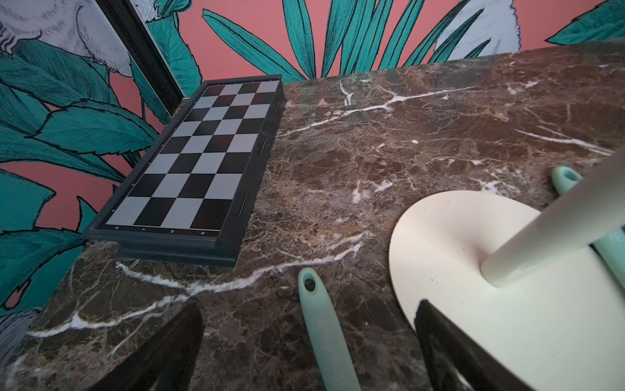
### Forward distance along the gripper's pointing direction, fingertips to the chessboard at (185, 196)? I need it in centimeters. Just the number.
10.9

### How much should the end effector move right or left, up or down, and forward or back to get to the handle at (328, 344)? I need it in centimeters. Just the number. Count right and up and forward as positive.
(1.3, -5.2, 1.8)

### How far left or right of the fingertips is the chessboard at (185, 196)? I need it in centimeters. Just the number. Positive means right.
-10.8

